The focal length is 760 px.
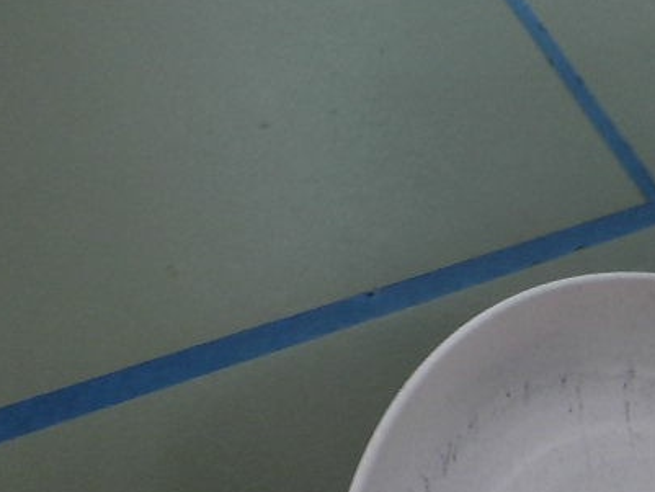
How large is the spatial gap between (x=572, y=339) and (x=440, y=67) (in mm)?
153

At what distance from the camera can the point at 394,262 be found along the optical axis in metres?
0.283

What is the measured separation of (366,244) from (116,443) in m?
0.117

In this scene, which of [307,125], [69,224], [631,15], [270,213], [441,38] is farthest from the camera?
[631,15]

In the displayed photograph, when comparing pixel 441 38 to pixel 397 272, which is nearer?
pixel 397 272

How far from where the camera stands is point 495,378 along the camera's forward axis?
0.227 meters

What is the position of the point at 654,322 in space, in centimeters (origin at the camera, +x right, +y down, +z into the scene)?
(10.2, 2.4, 24.4)

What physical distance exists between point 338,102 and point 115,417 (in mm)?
161

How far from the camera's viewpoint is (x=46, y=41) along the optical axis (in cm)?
29.6

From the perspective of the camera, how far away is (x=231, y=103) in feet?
0.994

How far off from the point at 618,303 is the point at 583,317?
0.46 inches

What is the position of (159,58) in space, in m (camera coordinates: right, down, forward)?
(-0.068, -0.076, 0.306)

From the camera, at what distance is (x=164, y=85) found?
29.9 centimetres

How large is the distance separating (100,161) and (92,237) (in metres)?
0.033

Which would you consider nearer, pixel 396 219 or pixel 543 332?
pixel 543 332

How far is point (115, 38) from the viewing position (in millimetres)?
305

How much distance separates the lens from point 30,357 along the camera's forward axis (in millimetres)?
228

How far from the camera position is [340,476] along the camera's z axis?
0.236m

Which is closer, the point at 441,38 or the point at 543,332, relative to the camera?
the point at 543,332

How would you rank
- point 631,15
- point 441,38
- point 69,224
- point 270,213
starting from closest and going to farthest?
1. point 69,224
2. point 270,213
3. point 441,38
4. point 631,15

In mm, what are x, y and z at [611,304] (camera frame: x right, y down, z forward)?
(86, 18, 238)

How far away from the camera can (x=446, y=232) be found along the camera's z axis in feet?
0.975

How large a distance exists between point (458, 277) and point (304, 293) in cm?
6.0
